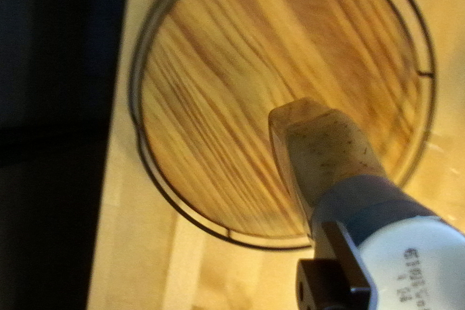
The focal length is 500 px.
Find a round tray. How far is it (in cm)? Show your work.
Pixel: (273, 30)
Edges: (129, 102), (433, 102)
Size in the image = 433 - 129 = 304 px
Physical size ≈ 26.2 cm
Depth = focal length × physical size / size in the image = 500 × 26.2 / 304 = 43.1 cm
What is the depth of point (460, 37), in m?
0.42
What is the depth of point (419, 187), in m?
0.45
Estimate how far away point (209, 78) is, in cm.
41.0
